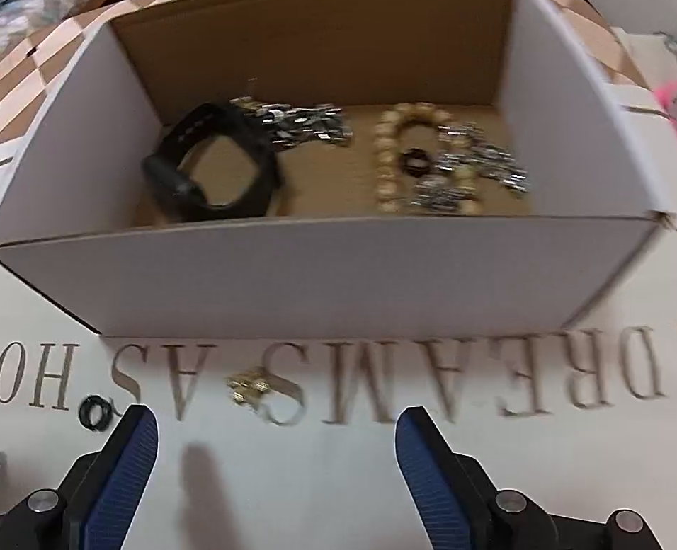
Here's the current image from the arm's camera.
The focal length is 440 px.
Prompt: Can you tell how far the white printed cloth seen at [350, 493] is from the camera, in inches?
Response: 4.9 in

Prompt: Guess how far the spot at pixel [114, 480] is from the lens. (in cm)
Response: 7.2 cm

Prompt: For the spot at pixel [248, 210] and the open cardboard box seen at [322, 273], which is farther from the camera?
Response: The spot at pixel [248, 210]

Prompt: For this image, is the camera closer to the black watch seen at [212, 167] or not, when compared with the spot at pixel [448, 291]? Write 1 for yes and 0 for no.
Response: 0

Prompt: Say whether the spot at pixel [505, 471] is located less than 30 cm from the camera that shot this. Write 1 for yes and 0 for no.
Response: 1

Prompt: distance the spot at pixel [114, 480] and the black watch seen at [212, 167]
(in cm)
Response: 14.7 cm

